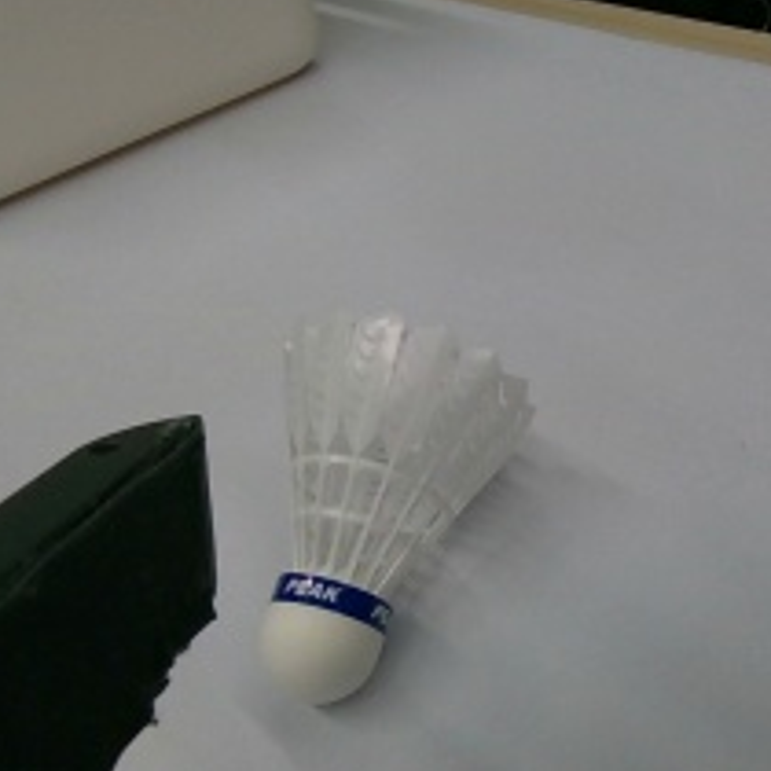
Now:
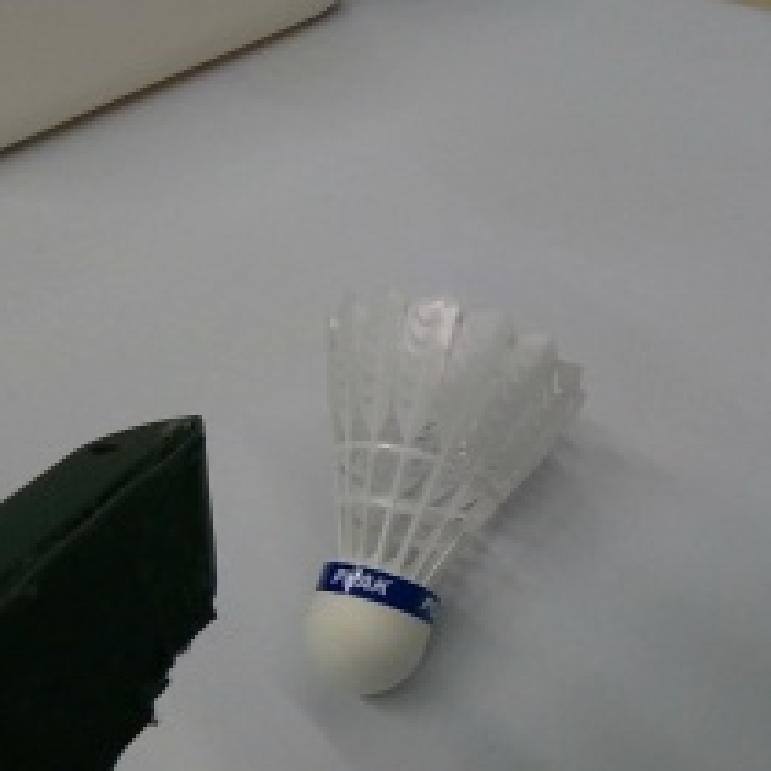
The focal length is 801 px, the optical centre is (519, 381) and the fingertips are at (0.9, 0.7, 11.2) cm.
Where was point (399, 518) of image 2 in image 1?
[350, 528]
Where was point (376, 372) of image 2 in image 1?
[326, 389]
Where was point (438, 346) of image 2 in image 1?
[384, 362]
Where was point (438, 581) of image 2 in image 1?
[392, 592]
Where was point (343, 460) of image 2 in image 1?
[297, 475]
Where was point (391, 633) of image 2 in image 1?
[343, 640]
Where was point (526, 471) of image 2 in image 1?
[478, 484]
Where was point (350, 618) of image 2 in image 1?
[303, 626]
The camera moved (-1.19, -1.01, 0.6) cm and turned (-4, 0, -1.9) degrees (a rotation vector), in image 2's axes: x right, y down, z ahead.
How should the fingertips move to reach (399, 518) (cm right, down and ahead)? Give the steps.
Same point in image 1: (350, 528)
Lens distortion: small
Without the rotation = (350, 528) rotated by (4, 0, 1.9) degrees = (348, 465)
Parallax in y = 465 - 518 = -53 px
Pixels from centre = 465 - 381 = 84 px
Depth = (focal length · move down - pixels from centre · move ahead) / parallax = (801 · (-1.01) - 84 · 0.6) / (-53) = (-809.01 - 50.4) / (-53) = -859.41 / (-53) = 16.2 cm
Right of the camera = (x - centre x) · depth / focal length = (399 - 519) · 16.2 / 801 = -2.4 cm
Down from the camera = (y - centre y) · depth / focal length = (518 - 381) · 16.2 / 801 = 2.8 cm
Offset = (right, down, depth) - fingertips = (-2.4, 2.8, 16.2) - (0.9, 0.7, 11.2) = (-3.3, 2.1, 5.0) cm
Would the fingertips close on that exact spot? no
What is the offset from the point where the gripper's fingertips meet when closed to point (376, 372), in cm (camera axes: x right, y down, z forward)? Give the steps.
Same point in image 1: (326, 389)
Lens distortion: small
Without the rotation = (326, 389) rotated by (4, 0, 1.9) degrees = (326, 327)
Parallax in x = 326 - 376 = -50 px
Pixels from centre = 326 - 519 = -193 px
Depth = (focal length · move right - pixels from centre · move ahead) / parallax = (801 · (-1.19) - (-193) · 0.6) / (-50) = (-953.19 - (-115.8)) / (-50) = -837.39 / (-50) = 16.7 cm
Right of the camera = (x - centre x) · depth / focal length = (376 - 519) · 16.7 / 801 = -3.0 cm
Down from the camera = (y - centre y) · depth / focal length = (372 - 381) · 16.7 / 801 = -0.2 cm
Offset = (right, down, depth) - fingertips = (-3.0, -0.2, 16.7) - (0.9, 0.7, 11.2) = (-3.9, -0.9, 5.5) cm
Would the fingertips close on that exact spot? no
